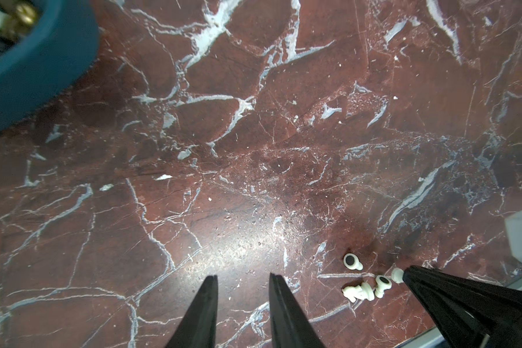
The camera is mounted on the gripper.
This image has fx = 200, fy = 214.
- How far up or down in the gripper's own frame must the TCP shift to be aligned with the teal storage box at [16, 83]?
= up 3.2 inches
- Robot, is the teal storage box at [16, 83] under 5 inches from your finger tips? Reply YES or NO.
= NO
